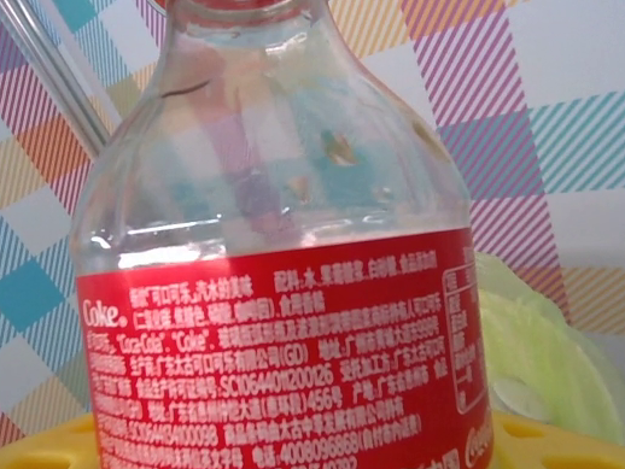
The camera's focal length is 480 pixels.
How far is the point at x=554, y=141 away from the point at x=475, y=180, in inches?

3.3 inches.

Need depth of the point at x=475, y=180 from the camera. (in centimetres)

49.5 centimetres.

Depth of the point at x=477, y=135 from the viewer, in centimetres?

46.7 centimetres.

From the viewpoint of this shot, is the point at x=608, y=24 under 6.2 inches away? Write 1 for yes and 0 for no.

0

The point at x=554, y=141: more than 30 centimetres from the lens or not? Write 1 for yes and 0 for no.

1

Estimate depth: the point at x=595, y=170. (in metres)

0.425 metres.

